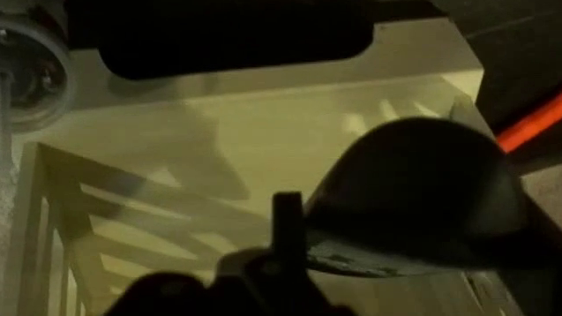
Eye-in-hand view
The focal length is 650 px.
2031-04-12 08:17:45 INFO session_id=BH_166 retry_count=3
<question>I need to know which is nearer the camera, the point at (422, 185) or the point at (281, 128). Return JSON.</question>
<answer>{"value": "point at (422, 185)"}</answer>
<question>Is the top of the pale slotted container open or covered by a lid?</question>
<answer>Open, no lid.</answer>
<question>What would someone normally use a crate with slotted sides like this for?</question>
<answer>It's normally used for storing or carrying things.</answer>
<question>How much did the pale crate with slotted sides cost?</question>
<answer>Can't tell from the photo.</answer>
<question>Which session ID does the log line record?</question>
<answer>BH_166</answer>
